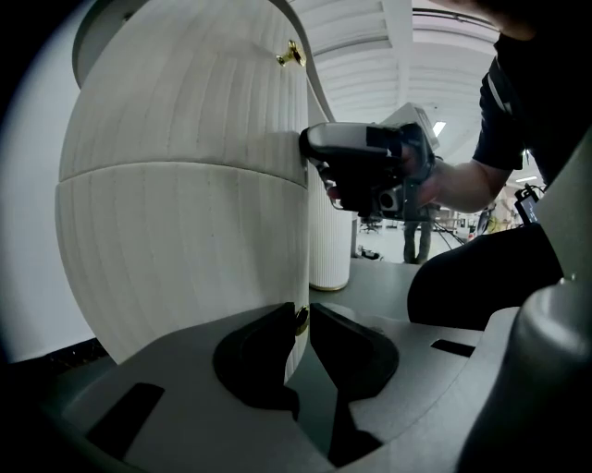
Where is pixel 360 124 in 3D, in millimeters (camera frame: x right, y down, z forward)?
(54, -99, 98)

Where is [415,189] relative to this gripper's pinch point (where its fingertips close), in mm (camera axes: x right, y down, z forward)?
(129, -109, 23)

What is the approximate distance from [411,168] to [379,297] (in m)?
0.76

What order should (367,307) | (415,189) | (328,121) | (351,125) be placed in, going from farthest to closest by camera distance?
(367,307), (328,121), (415,189), (351,125)

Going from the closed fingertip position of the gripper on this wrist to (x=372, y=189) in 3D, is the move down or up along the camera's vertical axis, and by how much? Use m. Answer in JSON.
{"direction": "up", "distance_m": 0.110}

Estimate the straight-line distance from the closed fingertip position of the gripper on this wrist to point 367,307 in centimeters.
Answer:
67.0

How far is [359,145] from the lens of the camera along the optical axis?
0.330 feet

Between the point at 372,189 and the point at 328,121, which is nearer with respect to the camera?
the point at 372,189

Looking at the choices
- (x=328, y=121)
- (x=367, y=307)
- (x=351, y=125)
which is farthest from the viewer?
(x=367, y=307)

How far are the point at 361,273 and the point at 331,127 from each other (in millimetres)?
1046

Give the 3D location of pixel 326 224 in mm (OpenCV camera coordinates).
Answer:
(135, -59, 702)

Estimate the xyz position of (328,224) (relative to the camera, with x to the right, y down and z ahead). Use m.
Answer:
(0.149, -0.063, 0.697)

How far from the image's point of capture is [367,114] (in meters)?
2.20

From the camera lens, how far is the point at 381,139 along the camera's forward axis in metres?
0.10

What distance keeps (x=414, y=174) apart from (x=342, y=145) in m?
0.09

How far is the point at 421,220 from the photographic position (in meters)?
0.14

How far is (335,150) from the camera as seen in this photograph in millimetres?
104

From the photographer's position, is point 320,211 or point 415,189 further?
point 320,211

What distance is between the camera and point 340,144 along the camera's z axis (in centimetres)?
10.1

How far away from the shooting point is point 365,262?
46.36 inches

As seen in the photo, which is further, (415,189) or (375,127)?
(415,189)

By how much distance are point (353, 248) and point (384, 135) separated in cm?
190.2

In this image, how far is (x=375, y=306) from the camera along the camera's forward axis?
1.989 ft

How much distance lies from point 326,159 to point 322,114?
0.33 meters

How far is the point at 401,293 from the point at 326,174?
86.0 cm

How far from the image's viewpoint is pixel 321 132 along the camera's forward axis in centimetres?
9.9
